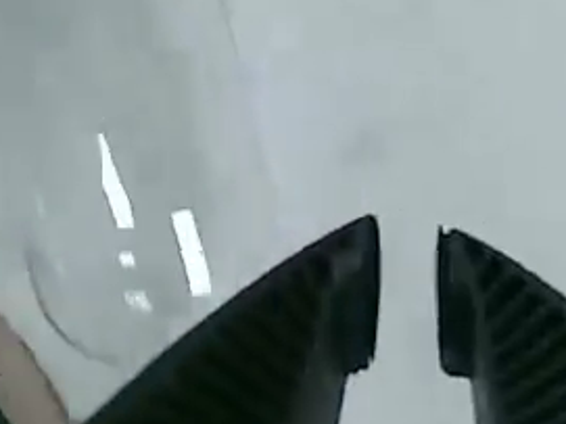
Query: From this vantage point, how far off is pixel <431, 128>, in centimetres? Leave out the unit.
Result: 18.9
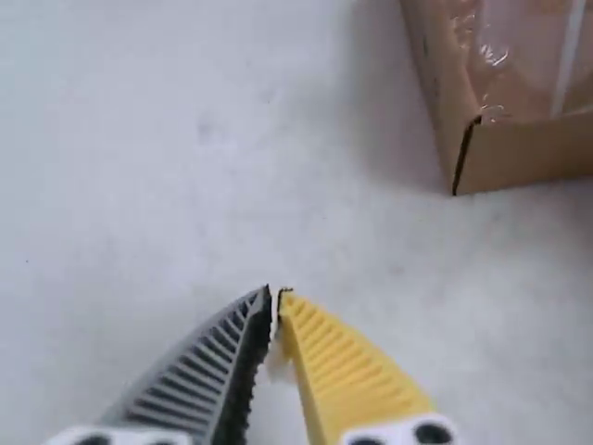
Query: From this vantage point, how far off is pixel <301, 336>, in centimetres? Leave out the unit.
Result: 11.1
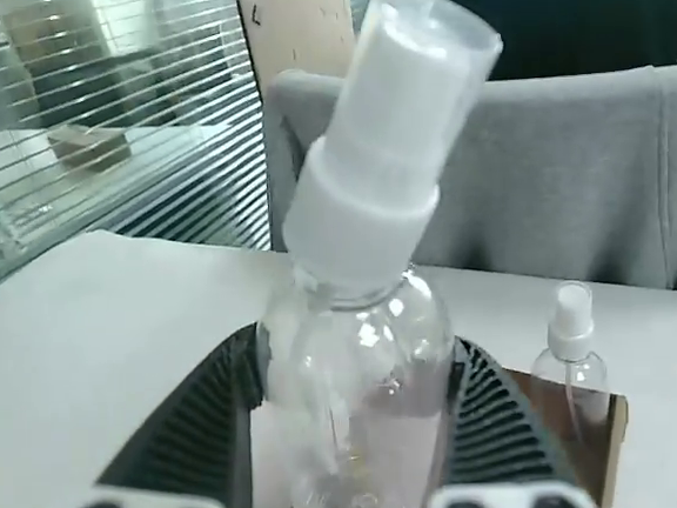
Query: From this vantage point, how far off is pixel <18, 329>, in centimetres? Leave out the unit.
Result: 57.6
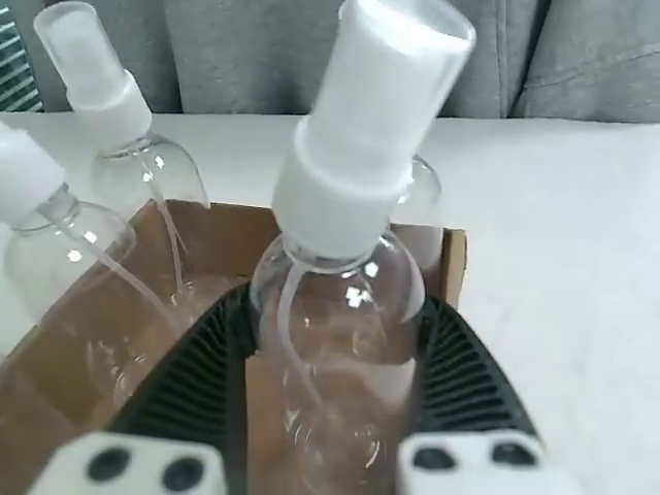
Query: From this vantage point, how far off is pixel <300, 330>, in centimetres? Leave out the unit.
Result: 11.7
